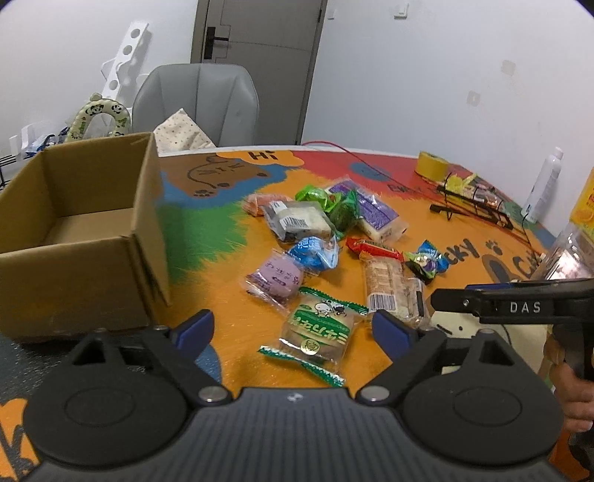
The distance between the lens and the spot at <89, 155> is 0.25 m.
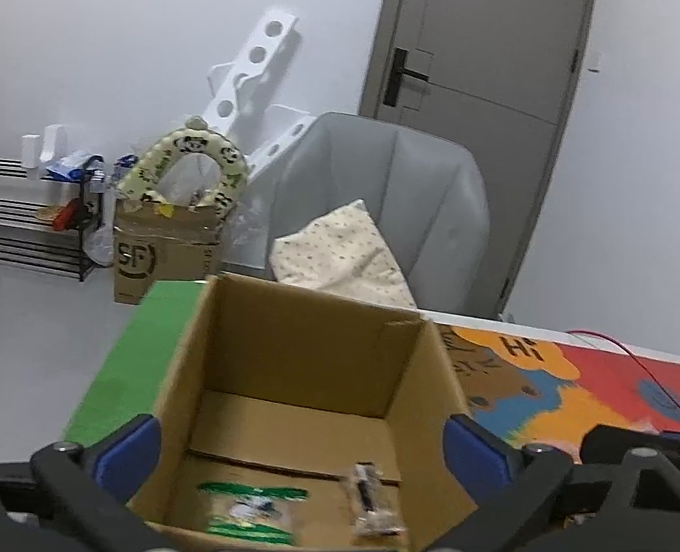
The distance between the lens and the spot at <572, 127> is 1.84 m.
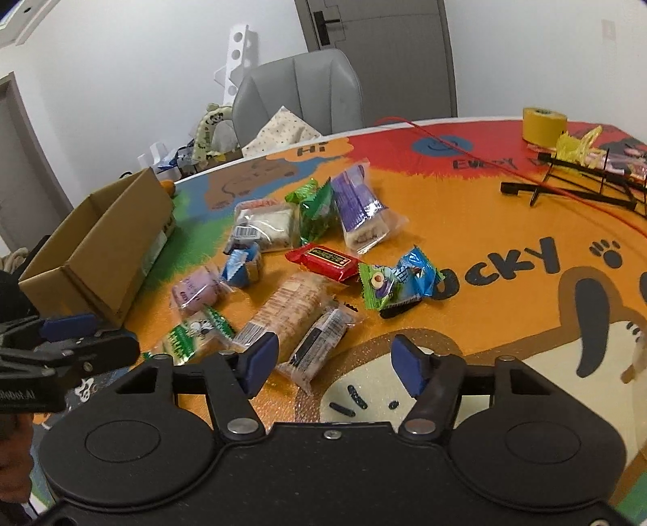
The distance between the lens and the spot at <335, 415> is 0.17 m.
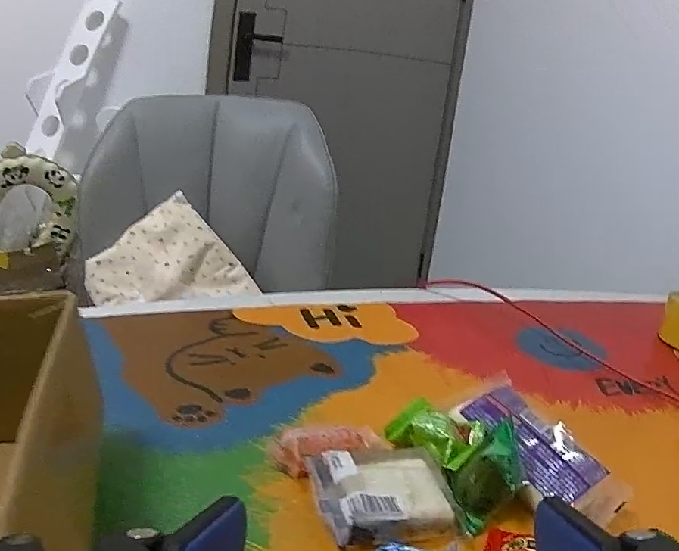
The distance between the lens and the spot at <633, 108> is 1.14 m.
